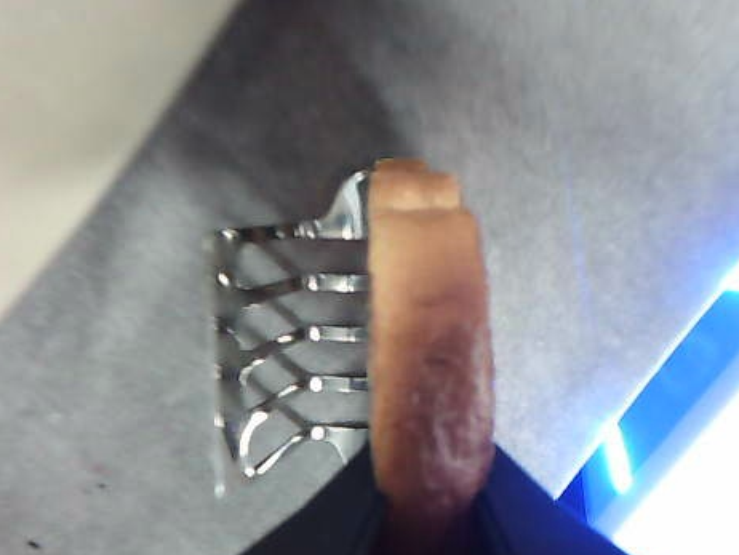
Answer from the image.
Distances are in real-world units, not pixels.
The spot at pixel (643, 530) and the spot at pixel (221, 466) sit about 16 cm from each other.
The spot at pixel (391, 75) and the spot at pixel (551, 354) sit about 11 cm from each other.
The spot at pixel (738, 248) and the spot at pixel (509, 467) sit about 18 cm from each other.
In camera coordinates, the spot at pixel (551, 354) has a depth of 26 cm.
